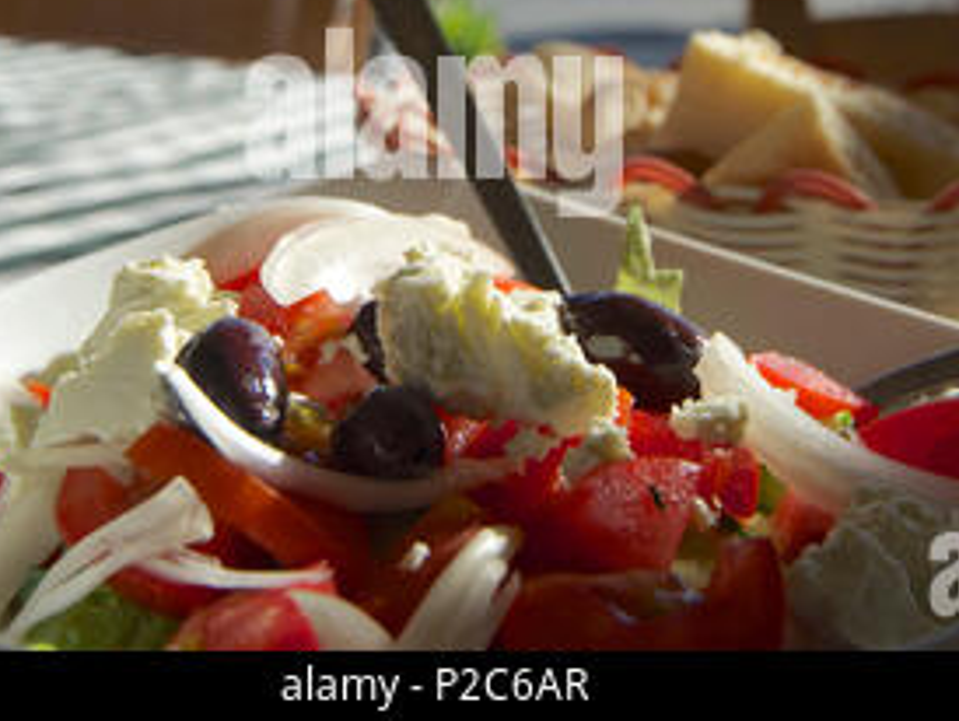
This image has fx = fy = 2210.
(1) How much distance separates the camera from the spoon at (x=477, y=134)? Tell me briefly.
Solution: 488 millimeters.
(2) Distance from camera: which is greater, point (x=691, y=211) or the red tomato wedge at (x=652, y=610)? Tell me briefly.
Solution: Point (x=691, y=211) is farther.
(3) Tell me how far it is between the white onion slice at (x=852, y=460) and the spoon at (x=477, y=134). Tell me briefly.
Solution: ~130 millimeters
(4) Work out how far the white onion slice at (x=852, y=460) is from the camera's viewpoint. Tell me briefly.
Solution: That's 392 millimeters.
(5) 900 millimeters — is the feta cheese chunk at (x=488, y=348) closer than that to the camera?
Solution: Yes.
(6) How far is point (x=904, y=530) from where the picture was taken? Tell me briefly.
Solution: 365 millimeters or so.
(7) Between the red tomato wedge at (x=652, y=610) and the feta cheese chunk at (x=488, y=348), what's the distance? Tell me briefly.
Solution: Approximately 51 millimeters.
(8) Find the depth of point (x=684, y=554). Tell me briefly.
Solution: Estimated at 376 millimeters.
